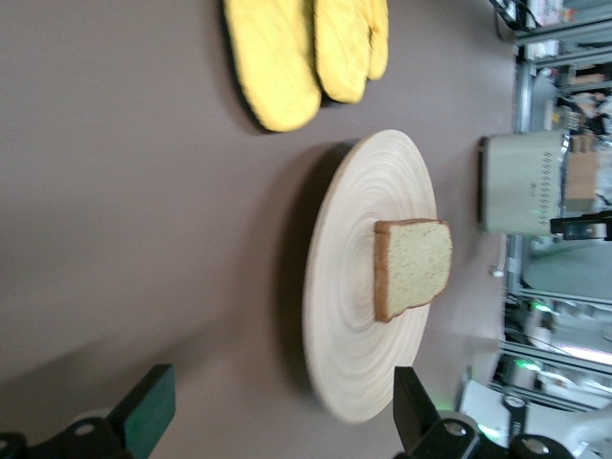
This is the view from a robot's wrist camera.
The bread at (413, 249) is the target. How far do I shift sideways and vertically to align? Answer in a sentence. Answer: To aim the arm at the bread at (413, 249), jog it 12.9cm to the right and 2.2cm up.
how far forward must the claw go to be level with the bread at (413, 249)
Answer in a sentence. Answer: Along the tool axis, the bread at (413, 249) sits beyond the tool tip by 26.2cm.
